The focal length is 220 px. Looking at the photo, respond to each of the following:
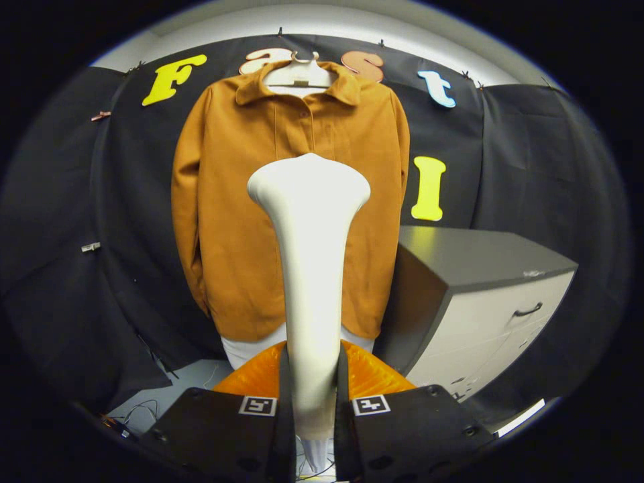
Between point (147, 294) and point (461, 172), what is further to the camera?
point (461, 172)

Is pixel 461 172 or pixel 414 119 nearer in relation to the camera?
pixel 414 119

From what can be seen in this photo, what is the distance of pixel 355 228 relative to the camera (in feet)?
1.251

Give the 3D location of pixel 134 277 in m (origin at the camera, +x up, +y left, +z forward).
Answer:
(-0.176, 0.858, 0.719)

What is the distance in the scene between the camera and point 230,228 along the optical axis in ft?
1.149

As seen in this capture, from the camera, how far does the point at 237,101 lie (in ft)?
0.971

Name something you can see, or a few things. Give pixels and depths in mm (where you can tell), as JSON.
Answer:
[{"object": "grey drawer cabinet", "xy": [484, 302], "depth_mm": 241}, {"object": "white hanger", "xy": [299, 73]}, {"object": "white garment steamer", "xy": [310, 267], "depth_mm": 113}, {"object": "orange-brown jacket", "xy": [237, 194], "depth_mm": 342}]

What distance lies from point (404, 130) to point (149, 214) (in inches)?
34.43

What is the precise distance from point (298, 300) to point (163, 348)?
53.97 inches

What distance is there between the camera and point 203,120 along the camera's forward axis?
0.307 m

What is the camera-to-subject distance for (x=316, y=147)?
343mm

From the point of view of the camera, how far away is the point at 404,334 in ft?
1.104

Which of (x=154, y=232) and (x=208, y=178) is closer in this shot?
(x=208, y=178)

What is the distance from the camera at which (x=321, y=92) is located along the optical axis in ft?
1.020

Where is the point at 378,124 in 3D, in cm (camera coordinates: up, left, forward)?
(25.0, -10.5, 34.4)

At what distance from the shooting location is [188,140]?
0.306m

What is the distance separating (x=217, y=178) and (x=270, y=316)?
0.976ft

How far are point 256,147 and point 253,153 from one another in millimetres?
12
